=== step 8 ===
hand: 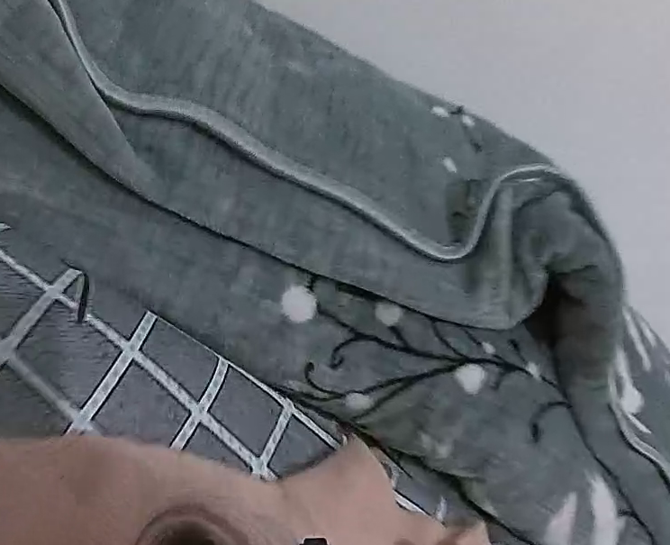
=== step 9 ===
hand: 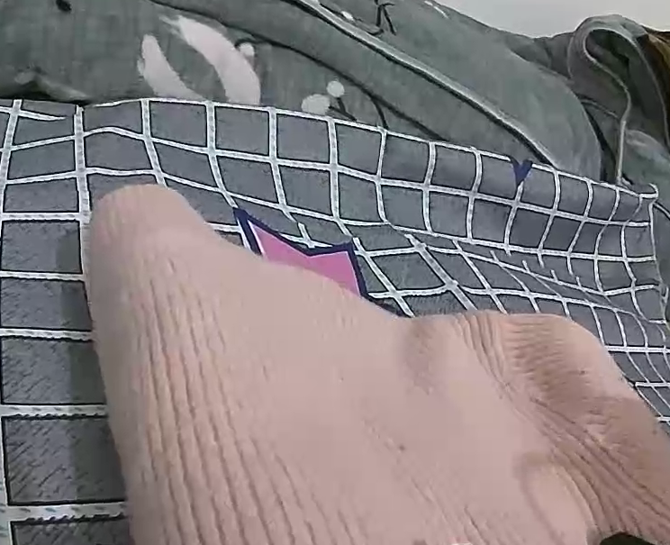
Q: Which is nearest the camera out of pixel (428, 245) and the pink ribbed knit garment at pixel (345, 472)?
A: The pink ribbed knit garment at pixel (345, 472).
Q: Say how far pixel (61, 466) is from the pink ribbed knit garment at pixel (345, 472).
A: 0.082 m.
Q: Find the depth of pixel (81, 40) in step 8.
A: 0.242 m.
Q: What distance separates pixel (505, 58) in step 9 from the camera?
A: 0.553 m.
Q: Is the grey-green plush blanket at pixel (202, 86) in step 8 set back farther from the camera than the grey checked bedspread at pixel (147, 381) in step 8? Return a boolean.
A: True
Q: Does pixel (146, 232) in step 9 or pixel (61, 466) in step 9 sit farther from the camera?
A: Pixel (146, 232) in step 9.
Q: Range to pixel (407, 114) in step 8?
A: 0.374 m.
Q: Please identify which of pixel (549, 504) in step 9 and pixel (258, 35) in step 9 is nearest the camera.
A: Pixel (549, 504) in step 9.
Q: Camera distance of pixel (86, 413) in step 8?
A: 0.192 m.
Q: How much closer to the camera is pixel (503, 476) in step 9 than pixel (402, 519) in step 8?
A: 0.126 m.
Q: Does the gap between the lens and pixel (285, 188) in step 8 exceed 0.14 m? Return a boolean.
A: True
